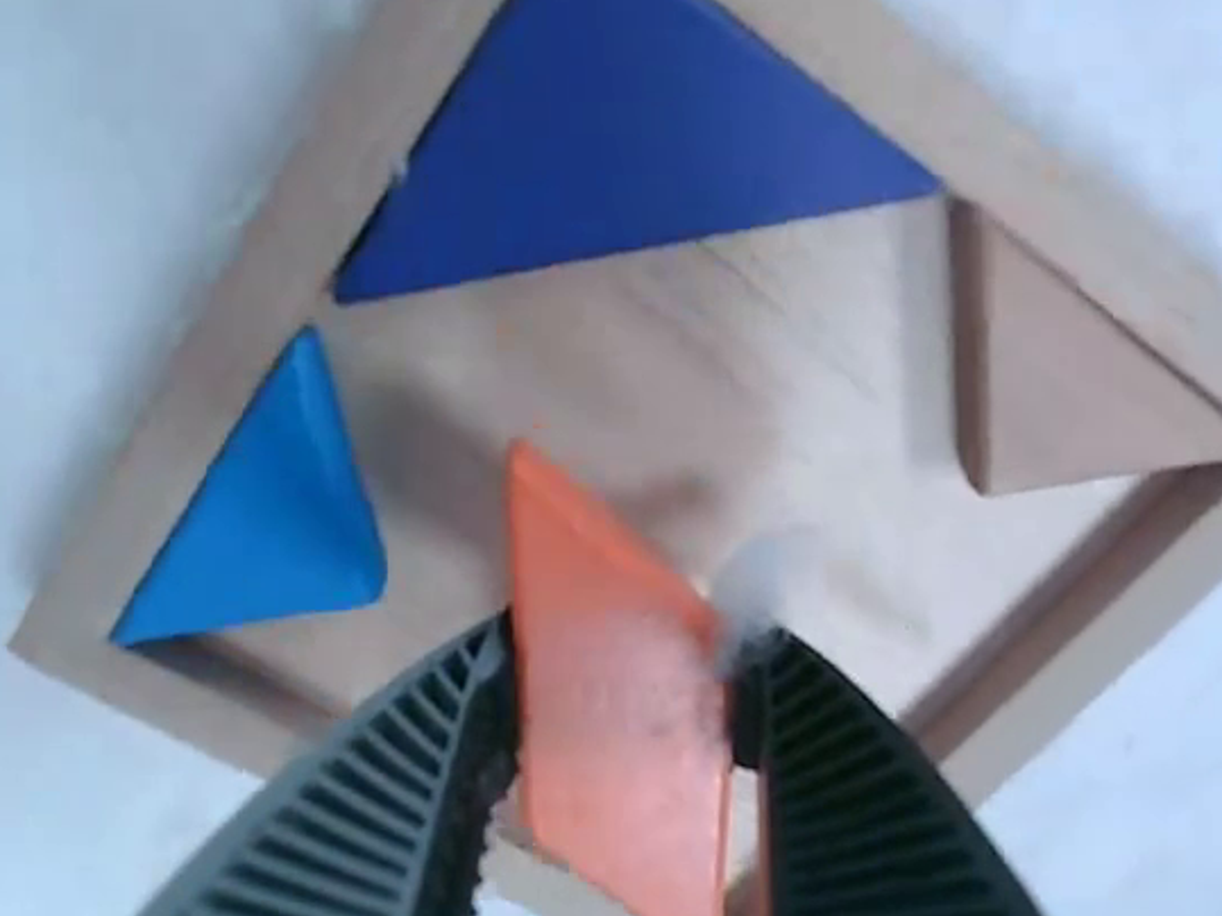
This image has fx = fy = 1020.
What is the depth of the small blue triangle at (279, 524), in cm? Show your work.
True size ≈ 2.5 cm
Endpoints: (204, 479), (382, 587)
Apparent size = √((382 - 204)² + (587 - 479)²) = 208 px
Distance = focal length × true size / apparent size = 1020 × 2.5 / 208 = 12.3 cm
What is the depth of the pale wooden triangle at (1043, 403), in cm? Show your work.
True size ≈ 2.5 cm
Endpoints: (975, 488), (1113, 319)
Apparent size = √((1113 - 975)² + (488 - 319)²) = 218 px
Distance = focal length × true size / apparent size = 1020 × 2.5 / 218 = 11.7 cm
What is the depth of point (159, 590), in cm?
12.7
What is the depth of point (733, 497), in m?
0.133
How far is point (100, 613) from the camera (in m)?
0.128
